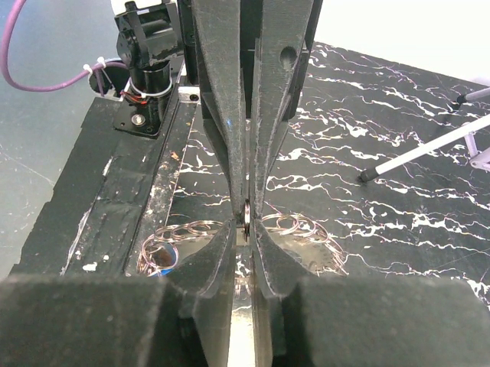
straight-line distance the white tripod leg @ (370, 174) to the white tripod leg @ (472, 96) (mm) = 392
